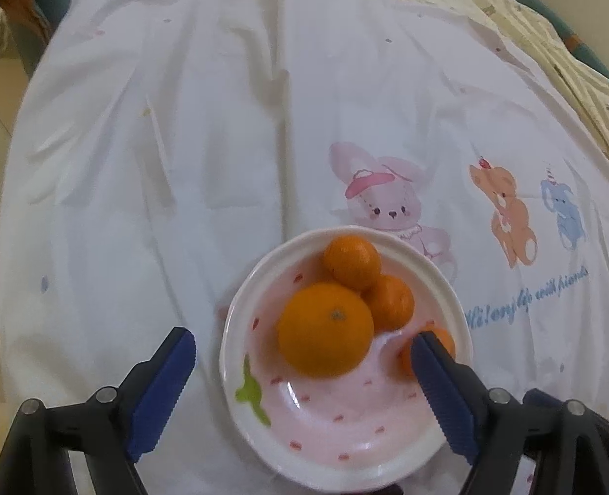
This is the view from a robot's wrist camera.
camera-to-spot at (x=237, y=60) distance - 27.8 cm.
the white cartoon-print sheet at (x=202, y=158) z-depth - 23.1 cm.
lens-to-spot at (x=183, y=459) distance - 15.1 cm.
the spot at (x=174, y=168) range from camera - 21.9 cm.
